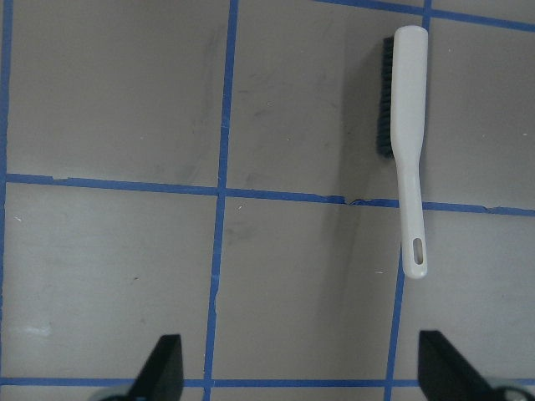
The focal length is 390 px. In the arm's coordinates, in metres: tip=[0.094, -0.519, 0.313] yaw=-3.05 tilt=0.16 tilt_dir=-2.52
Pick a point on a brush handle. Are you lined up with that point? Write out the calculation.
Brush handle: pixel (410, 64)
Going straight down, the gripper lands at: (245, 244)
Gap right in the picture ≈ 0.179 m
Gap up in the picture ≈ 0.199 m
Picture right, in the arm's axes = (cos(yaw), sin(yaw)) = (cos(-3.05), sin(-3.05)) = (-0.996, -0.091)
Picture up, in the arm's axes = (-sin(yaw), cos(yaw)) = (0.091, -0.996)
Move = gap right · picture right + gap up · picture up = 0.179 · (-0.996, -0.091) + 0.199 · (0.091, -0.996) = (-0.160, -0.214) m
New position = tip + move = (0.094, -0.519) + (-0.160, -0.214) = (-0.066, -0.733) m
Length of the move = √((-0.160)² + (-0.214)²) = 0.267 m
Lined up (within 0.02 m)? 0.267 ≥ 0.02, so no
